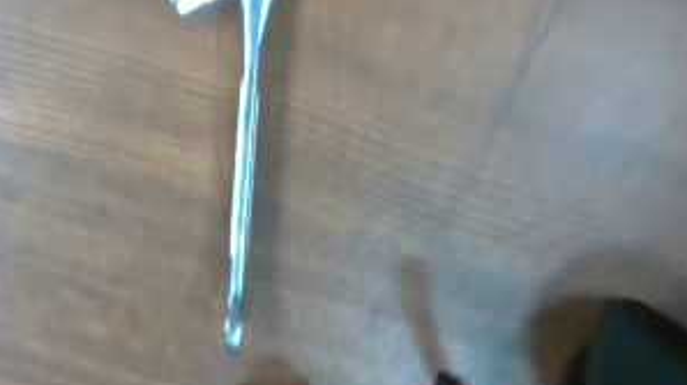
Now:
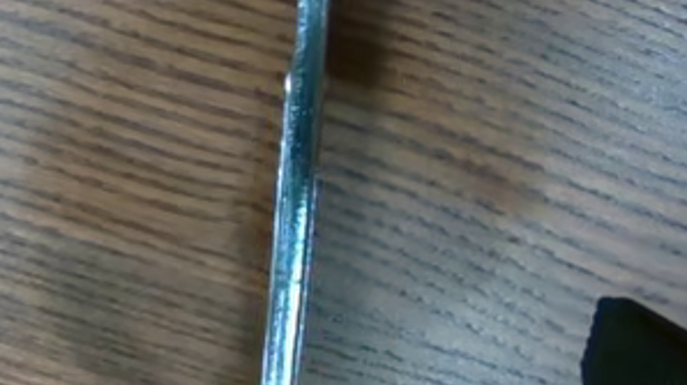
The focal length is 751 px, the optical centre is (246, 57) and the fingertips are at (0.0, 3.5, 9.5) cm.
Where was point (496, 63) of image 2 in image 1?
[344, 76]
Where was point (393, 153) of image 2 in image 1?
[297, 118]
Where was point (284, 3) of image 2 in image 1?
[240, 53]
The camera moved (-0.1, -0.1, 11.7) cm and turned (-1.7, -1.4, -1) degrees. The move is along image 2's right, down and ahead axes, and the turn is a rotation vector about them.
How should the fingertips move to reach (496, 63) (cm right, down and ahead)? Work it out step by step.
Same point in image 1: (344, 76)
Lens distortion: small
Without the rotation = (344, 76) rotated by (1.7, 1.4, 1) degrees = (363, 56)
Shift in x = 363 - 496 = -133 px
Pixels from centre = 363 - 246 = 117 px
Depth = (focal length * move right - pixels from centre * move ahead) / shift = (751 * (-0.1) - 117 * 11.7) / (-133) = (-75.1 - 1368.9) / (-133) = -1444 / (-133) = 10.9 cm
Right of the camera = (x - centre x) * depth / focal length = (496 - 246) * 10.9 / 751 = 3.6 cm
Down from the camera = (y - centre y) * depth / focal length = (63 - 57) * 10.9 / 751 = 0.1 cm
Offset = (right, down, depth) - fingertips = (3.6, 0.1, 10.9) - (0.0, 3.5, 9.5) = (3.6, -3.4, 1.4) cm
Between the fingers? no
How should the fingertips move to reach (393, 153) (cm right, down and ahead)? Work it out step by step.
Same point in image 1: (297, 118)
Lens distortion: small
Without the rotation = (297, 118) rotated by (1.7, 1.4, 1) degrees = (314, 97)
Shift in x = 314 - 393 = -79 px
Pixels from centre = 314 - 246 = 68 px
Depth = (focal length * move right - pixels from centre * move ahead) / shift = (751 * (-0.1) - 68 * 11.7) / (-79) = (-75.1 - 795.6) / (-79) = -870.7 / (-79) = 11.0 cm
Right of the camera = (x - centre x) * depth / focal length = (393 - 246) * 11.0 / 751 = 2.2 cm
Down from the camera = (y - centre y) * depth / focal length = (153 - 57) * 11.0 / 751 = 1.4 cm
Offset = (right, down, depth) - fingertips = (2.2, 1.4, 11.0) - (0.0, 3.5, 9.5) = (2.2, -2.1, 1.5) cm
Between the fingers? no
